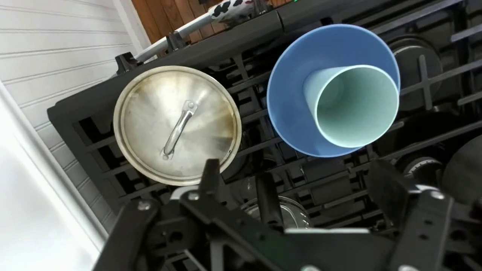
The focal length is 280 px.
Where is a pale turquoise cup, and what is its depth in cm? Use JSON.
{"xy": [354, 107], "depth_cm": 36.0}
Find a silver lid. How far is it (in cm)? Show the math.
Pixel: (158, 116)
Opposite edges: (121, 151), (232, 98)
Span in pixels = √((232 − 121)² + (151 − 98)²) = 123 px
True span ≈ 19.3 cm
Depth = focal length × true span ÷ span in pixels = 280 × 19.3 ÷ 123 = 43.9 cm
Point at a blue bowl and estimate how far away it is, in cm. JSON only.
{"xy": [288, 98], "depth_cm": 38.8}
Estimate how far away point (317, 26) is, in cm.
39.2
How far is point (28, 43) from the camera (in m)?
0.561
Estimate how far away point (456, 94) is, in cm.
44.8
